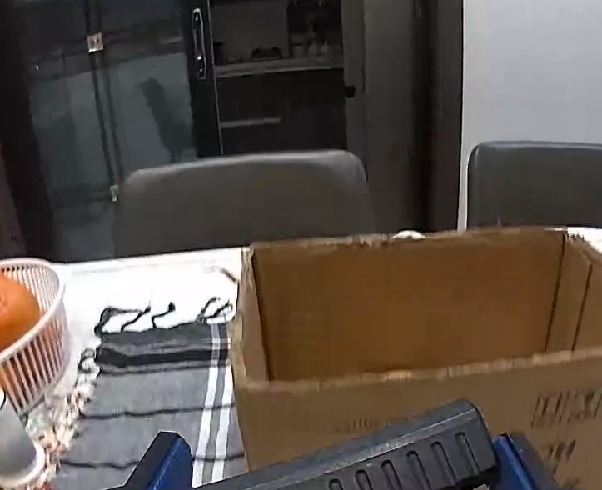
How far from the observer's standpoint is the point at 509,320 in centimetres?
35.7

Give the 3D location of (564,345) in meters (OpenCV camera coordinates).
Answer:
(0.196, 0.071, 0.342)

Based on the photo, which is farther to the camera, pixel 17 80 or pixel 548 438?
pixel 17 80

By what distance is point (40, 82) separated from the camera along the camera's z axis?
1.465 meters

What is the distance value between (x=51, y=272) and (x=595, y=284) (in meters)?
0.521

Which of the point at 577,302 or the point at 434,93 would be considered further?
the point at 434,93

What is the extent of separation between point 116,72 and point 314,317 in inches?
54.99

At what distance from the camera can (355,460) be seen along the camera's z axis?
0.101 meters

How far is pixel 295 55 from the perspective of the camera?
3.287 meters

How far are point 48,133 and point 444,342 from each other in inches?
62.17

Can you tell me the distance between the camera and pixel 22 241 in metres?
1.649

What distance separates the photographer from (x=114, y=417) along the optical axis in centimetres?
40.0

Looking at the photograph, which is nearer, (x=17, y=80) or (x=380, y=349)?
(x=380, y=349)

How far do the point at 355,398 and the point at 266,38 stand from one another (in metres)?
3.375

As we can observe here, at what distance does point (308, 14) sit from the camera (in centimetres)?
317.7

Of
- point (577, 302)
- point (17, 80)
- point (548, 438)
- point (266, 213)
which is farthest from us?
point (17, 80)

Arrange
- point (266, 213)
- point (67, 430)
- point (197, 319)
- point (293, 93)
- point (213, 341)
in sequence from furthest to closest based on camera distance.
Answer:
point (293, 93) > point (266, 213) > point (197, 319) > point (213, 341) > point (67, 430)

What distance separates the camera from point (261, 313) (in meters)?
0.346

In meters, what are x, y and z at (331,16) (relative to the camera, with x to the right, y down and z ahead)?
(0.180, -1.528, 3.170)

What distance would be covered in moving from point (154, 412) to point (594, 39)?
62.62 inches

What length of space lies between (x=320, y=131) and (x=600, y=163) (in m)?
2.733

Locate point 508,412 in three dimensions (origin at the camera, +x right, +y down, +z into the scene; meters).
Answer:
(0.094, 0.074, 0.209)

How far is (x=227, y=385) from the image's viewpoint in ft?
1.425
